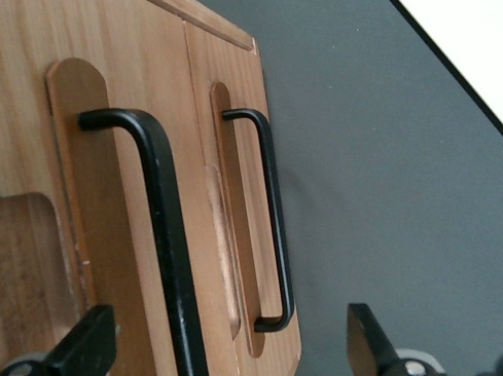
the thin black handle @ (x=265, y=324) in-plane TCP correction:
Right by 2.0cm and down by 7.9cm.
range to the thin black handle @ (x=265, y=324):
30.2cm.
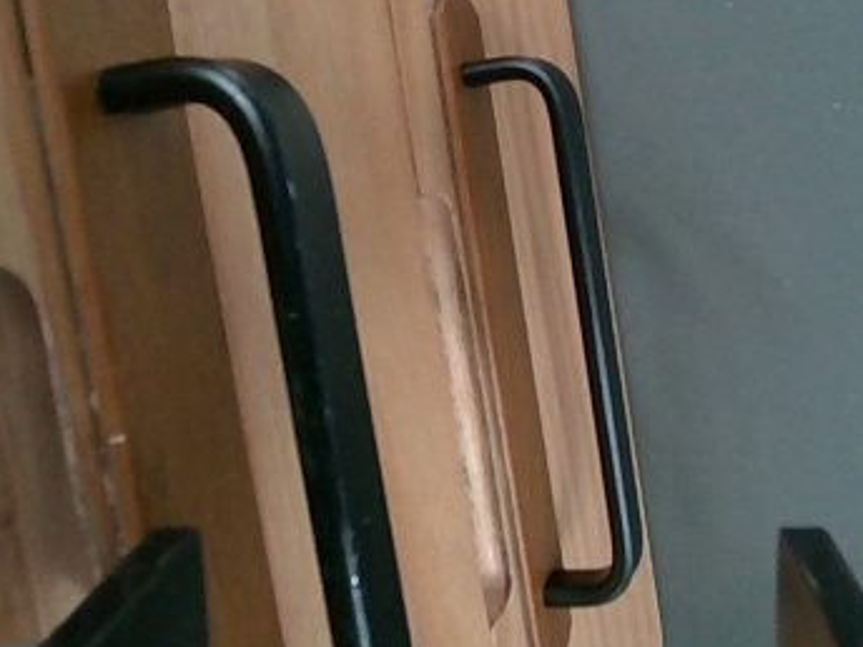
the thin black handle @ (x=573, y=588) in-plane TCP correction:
Right by 1.8cm and down by 8.1cm.
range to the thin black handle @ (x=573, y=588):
30.0cm.
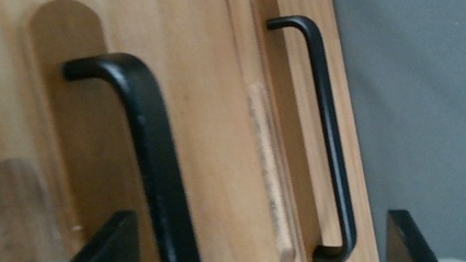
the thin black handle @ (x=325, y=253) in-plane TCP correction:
Right by 3.7cm and down by 8.8cm.
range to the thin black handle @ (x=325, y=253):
28.9cm.
